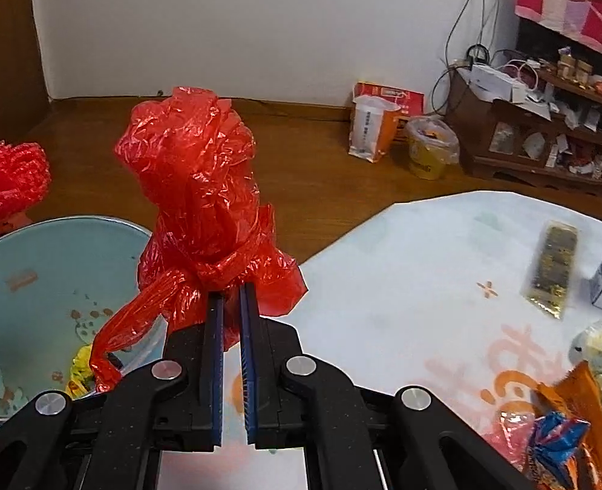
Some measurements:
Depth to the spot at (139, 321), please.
104 millimetres
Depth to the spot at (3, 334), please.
275 millimetres
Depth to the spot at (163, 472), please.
150 millimetres
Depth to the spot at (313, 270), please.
269 millimetres
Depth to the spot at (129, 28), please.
1598 millimetres
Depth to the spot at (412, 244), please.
301 millimetres
